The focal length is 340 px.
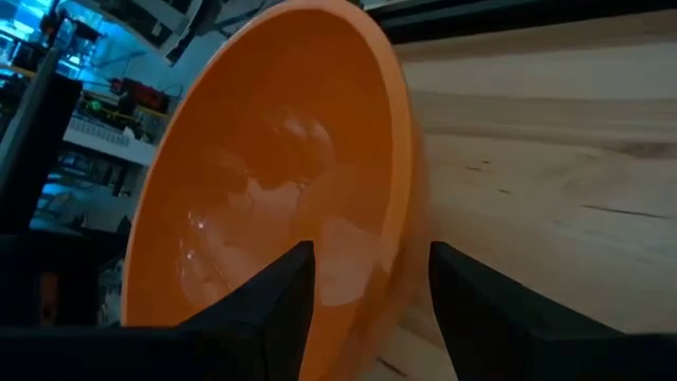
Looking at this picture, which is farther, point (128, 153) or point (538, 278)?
point (128, 153)

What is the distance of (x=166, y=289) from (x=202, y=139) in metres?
0.10

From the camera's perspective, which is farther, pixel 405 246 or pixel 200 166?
pixel 200 166

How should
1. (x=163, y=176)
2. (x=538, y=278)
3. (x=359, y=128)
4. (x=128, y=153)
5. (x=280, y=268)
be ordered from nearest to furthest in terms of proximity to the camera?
(x=280, y=268)
(x=538, y=278)
(x=359, y=128)
(x=163, y=176)
(x=128, y=153)

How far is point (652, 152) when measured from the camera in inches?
5.42

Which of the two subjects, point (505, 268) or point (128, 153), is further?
point (128, 153)

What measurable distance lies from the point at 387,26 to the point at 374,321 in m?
0.21

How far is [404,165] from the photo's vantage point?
101 millimetres

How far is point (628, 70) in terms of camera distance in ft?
0.49

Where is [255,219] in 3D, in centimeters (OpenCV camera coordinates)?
(-5.6, 1.8, 22.6)

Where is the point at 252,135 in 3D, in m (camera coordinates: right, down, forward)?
(-0.057, -0.036, 0.222)

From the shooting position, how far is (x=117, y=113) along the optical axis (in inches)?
105.76

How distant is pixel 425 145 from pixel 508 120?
0.157ft

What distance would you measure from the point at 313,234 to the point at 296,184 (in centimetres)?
3.5

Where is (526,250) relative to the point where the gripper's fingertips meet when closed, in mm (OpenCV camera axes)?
(75, 8, 49)

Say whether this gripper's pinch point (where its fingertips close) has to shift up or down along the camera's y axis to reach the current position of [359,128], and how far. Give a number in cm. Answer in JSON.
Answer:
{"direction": "up", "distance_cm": 5.3}

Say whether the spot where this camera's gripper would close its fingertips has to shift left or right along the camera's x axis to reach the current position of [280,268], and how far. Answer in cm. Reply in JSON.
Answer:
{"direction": "left", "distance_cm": 2.5}

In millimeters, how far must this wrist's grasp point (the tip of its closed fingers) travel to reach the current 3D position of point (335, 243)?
93

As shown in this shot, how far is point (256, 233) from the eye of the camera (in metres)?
0.22

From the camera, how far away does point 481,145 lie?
0.19 metres

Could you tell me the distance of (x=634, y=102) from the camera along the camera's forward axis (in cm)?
14.6

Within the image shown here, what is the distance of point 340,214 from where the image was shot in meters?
0.20

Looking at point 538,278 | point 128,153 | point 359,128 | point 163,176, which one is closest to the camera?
point 538,278

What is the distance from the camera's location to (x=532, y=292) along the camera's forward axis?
69mm

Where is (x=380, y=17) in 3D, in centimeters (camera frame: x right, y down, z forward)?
(2.8, -12.4, 24.4)

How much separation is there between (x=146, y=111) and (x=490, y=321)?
3195mm

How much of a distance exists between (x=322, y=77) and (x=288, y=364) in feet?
0.50
